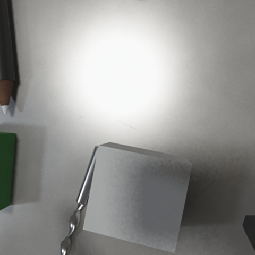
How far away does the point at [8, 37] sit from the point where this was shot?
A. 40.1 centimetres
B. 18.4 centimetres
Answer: B. 18.4 centimetres
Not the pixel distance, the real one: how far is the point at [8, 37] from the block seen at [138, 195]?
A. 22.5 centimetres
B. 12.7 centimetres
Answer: B. 12.7 centimetres
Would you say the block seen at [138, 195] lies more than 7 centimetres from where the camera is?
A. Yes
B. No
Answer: A. Yes
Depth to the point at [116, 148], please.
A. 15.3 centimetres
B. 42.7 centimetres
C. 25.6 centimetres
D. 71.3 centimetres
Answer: A. 15.3 centimetres
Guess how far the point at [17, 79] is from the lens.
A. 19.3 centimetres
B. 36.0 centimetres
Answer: A. 19.3 centimetres
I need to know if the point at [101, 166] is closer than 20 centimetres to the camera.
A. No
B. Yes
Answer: B. Yes
